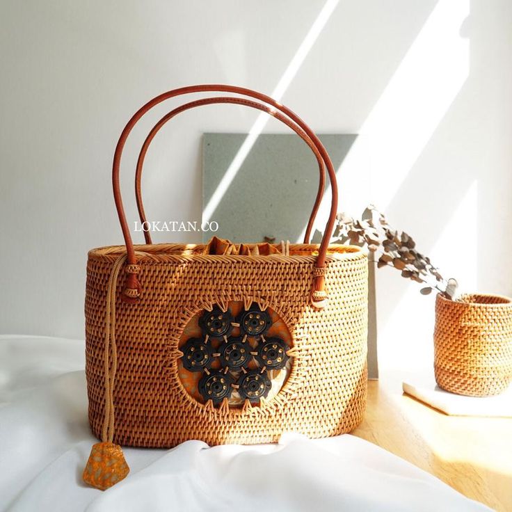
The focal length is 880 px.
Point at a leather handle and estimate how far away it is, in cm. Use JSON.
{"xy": [220, 88], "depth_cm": 88.0}
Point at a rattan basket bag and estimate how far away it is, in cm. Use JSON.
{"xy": [222, 327], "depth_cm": 89.6}
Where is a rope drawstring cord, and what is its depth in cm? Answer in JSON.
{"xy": [107, 350], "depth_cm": 89.8}
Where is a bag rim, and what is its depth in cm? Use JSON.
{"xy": [198, 254], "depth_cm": 101.4}
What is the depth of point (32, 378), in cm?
109.8
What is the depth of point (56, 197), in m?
1.279
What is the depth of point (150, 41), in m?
1.242
